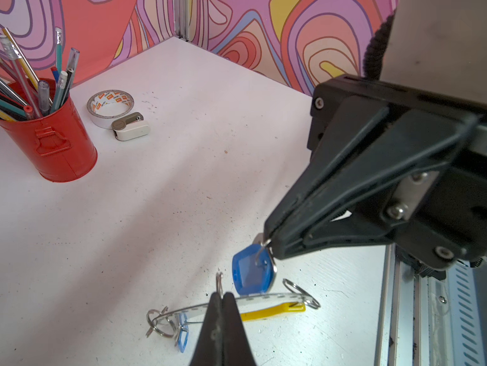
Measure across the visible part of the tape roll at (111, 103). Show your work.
True size ~ 9.5 cm
Edges: (92, 121), (124, 91)
Size in the image = sqrt((124 - 92)**2 + (121 - 91)**2) = 44 px
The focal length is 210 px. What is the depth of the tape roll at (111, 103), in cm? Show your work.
Distance from the camera = focal length * true size / size in the image = 210 * 9.5 / 44 = 45.3 cm
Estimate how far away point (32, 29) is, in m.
0.416
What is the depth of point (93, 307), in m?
0.261
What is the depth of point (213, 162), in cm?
41.2
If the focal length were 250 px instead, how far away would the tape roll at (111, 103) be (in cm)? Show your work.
Distance from the camera = focal length * true size / size in the image = 250 * 9.5 / 44 = 54.0 cm
